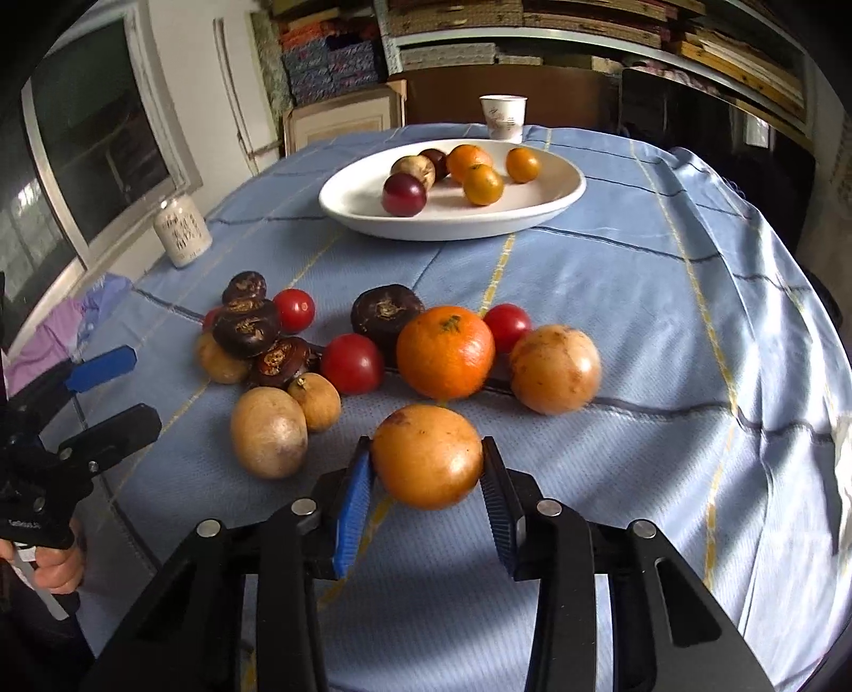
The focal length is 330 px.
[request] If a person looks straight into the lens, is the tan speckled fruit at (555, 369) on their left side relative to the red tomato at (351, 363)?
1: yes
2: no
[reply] 1: yes
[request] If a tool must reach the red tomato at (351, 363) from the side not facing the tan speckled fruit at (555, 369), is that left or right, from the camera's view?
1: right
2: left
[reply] 2: left
